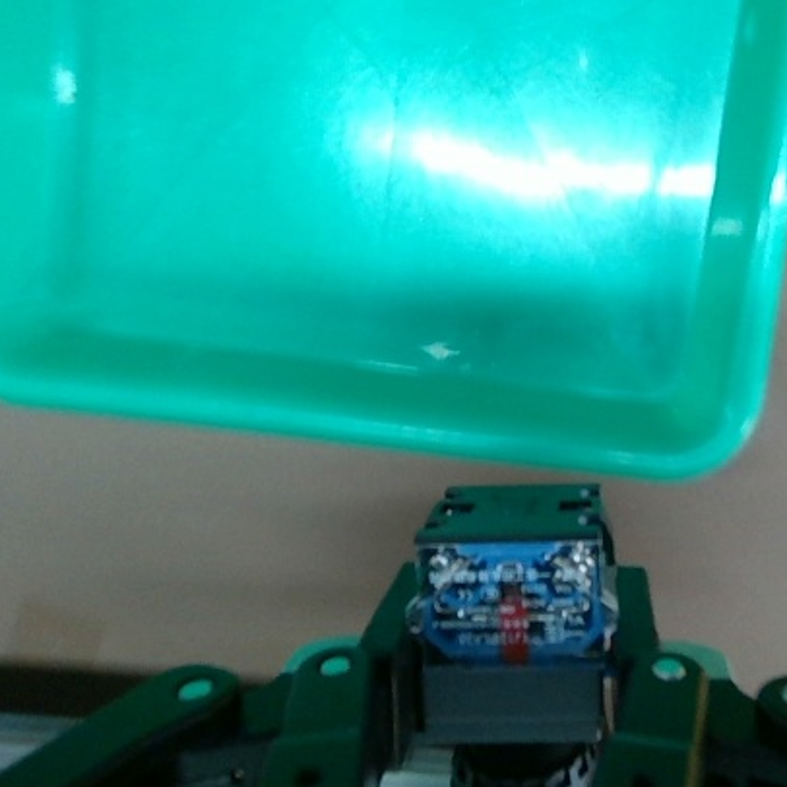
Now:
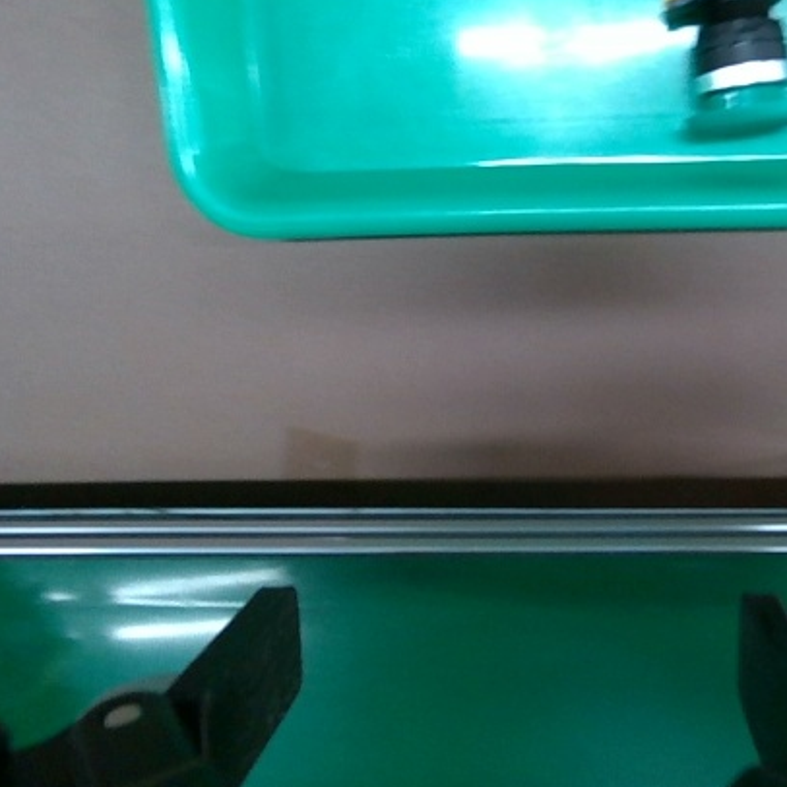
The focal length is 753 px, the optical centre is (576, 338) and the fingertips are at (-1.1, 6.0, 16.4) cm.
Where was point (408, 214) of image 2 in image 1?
[189, 406]
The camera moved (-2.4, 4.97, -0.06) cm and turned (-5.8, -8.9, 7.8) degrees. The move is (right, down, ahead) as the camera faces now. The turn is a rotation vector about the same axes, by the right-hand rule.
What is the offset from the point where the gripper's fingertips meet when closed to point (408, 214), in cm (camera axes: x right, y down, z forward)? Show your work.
In image 1: (189, 406)
Lens distortion: small
With the camera's turn undone = (189, 406) rotated by (5.8, 8.9, -7.8) degrees = (335, 368)
Shift in y = 368 - 214 = 154 px
Pixels from centre = 368 - 338 = 30 px
Depth = (focal length * move down - pixels from centre * move ahead) / shift = (753 * 4.97 - 30 * (-0.06)) / 154 = (3742.41 - (-1.8)) / 154 = 3744.21 / 154 = 24.3 cm
Right of the camera = (x - centre x) * depth / focal length = (408 - 576) * 24.3 / 753 = -5.4 cm
Down from the camera = (y - centre y) * depth / focal length = (214 - 338) * 24.3 / 753 = -4.0 cm
Offset = (right, down, depth) - fingertips = (-5.4, -4.0, 24.3) - (-1.1, 6.0, 16.4) = (-4.3, -10.0, 7.9) cm
If I closed now, would that point be between the fingertips? no
